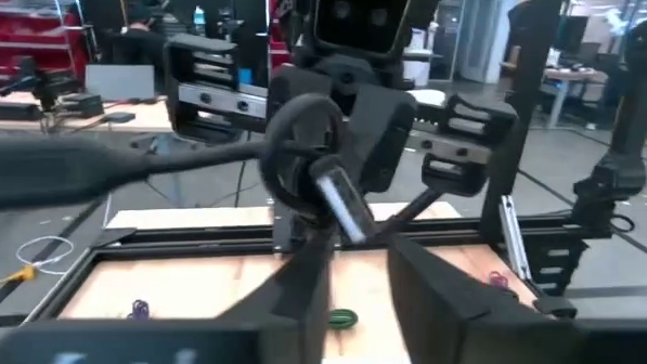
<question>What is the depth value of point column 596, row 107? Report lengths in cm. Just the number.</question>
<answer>436.8</answer>
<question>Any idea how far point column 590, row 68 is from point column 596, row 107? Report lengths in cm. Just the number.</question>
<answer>49.9</answer>
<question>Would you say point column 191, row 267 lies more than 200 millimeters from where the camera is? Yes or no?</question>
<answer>yes</answer>
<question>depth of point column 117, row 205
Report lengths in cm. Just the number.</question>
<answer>235.9</answer>
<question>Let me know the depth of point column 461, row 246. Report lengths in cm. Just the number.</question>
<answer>67.6</answer>
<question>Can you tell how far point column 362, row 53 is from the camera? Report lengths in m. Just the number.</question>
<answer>0.190</answer>
